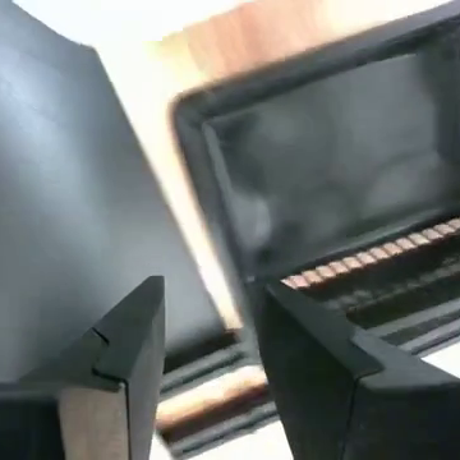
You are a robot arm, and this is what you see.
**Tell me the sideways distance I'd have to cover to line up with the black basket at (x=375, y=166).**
Right: 4.2 inches

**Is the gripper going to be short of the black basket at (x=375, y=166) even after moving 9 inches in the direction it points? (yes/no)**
No

